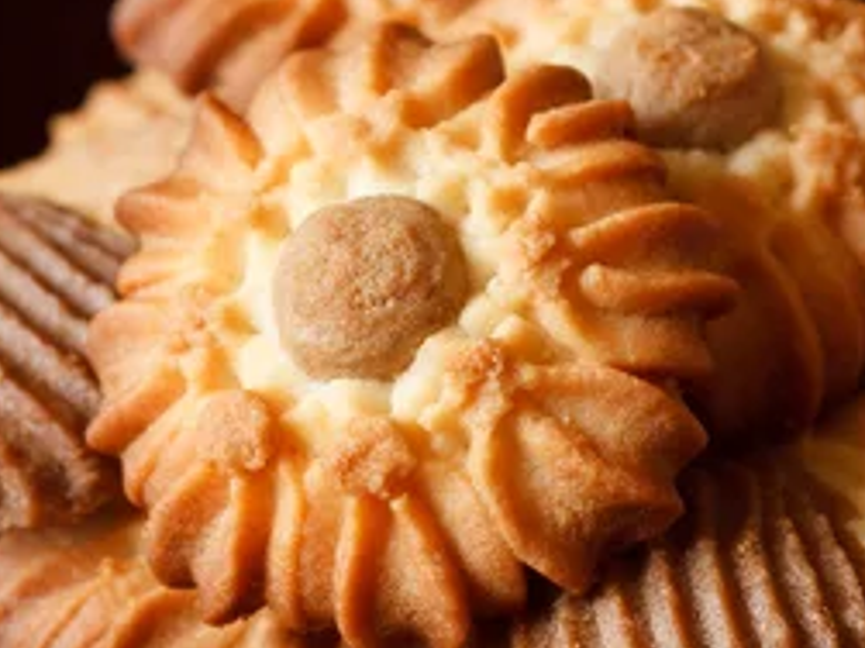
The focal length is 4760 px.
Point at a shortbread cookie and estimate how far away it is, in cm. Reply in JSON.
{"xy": [401, 342], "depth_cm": 33.5}
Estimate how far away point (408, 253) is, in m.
0.34
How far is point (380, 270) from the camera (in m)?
0.34
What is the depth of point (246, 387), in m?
0.34
